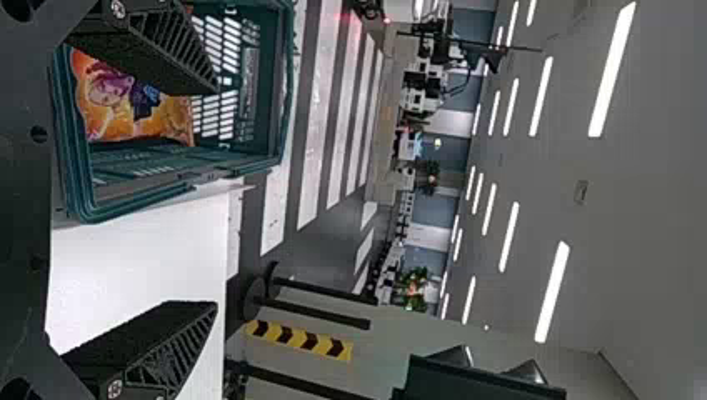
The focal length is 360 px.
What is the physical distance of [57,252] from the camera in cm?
36.8

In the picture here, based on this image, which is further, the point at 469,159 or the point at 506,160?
the point at 469,159

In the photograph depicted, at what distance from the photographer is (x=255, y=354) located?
264.1cm

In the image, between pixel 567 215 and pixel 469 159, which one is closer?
pixel 567 215

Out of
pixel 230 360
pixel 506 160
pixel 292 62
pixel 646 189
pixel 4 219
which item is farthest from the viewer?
pixel 506 160

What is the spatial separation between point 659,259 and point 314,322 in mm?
2420

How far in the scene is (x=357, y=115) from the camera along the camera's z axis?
5008mm

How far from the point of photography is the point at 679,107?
2480mm

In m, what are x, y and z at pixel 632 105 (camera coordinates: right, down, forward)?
(2.373, -0.788, 3.044)

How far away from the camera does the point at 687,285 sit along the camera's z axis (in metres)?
2.124

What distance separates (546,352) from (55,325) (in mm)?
3190

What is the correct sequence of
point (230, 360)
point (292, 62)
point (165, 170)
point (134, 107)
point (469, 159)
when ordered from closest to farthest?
1. point (165, 170)
2. point (134, 107)
3. point (292, 62)
4. point (230, 360)
5. point (469, 159)

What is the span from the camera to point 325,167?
3.944 meters

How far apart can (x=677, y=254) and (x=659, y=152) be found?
0.788 meters

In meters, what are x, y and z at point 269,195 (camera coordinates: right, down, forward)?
(-0.616, -0.018, 2.645)

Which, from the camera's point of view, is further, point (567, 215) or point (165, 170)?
point (567, 215)

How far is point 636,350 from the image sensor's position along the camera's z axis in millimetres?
2460

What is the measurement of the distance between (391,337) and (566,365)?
4.246ft

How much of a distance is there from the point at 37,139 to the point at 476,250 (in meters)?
9.300

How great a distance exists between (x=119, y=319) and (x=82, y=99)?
29.3 cm

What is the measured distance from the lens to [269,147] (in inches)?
18.53

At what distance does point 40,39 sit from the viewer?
0.391ft

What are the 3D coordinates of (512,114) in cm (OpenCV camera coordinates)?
(340.5, -180.6, 771.2)
